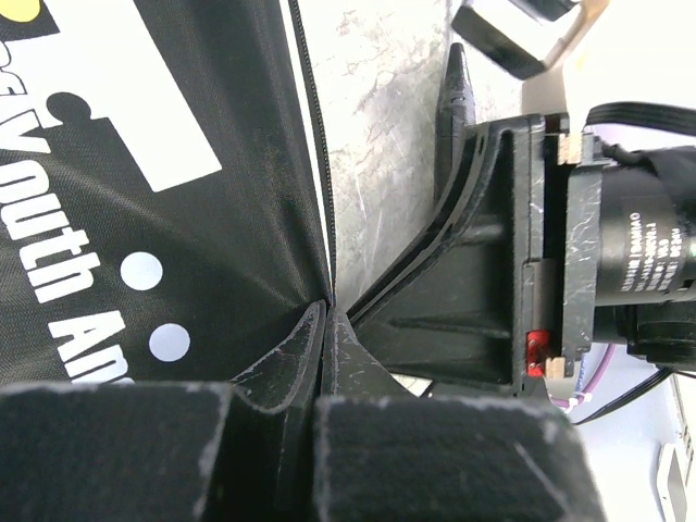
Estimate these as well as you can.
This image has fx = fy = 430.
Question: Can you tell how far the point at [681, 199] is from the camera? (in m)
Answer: roughly 0.147 m

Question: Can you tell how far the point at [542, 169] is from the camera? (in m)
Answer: roughly 0.137 m

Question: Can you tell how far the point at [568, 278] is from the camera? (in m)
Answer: roughly 0.144 m

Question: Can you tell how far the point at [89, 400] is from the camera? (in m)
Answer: roughly 0.033 m

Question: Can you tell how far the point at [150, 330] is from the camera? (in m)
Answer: roughly 0.159 m

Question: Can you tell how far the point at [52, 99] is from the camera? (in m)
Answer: roughly 0.140 m

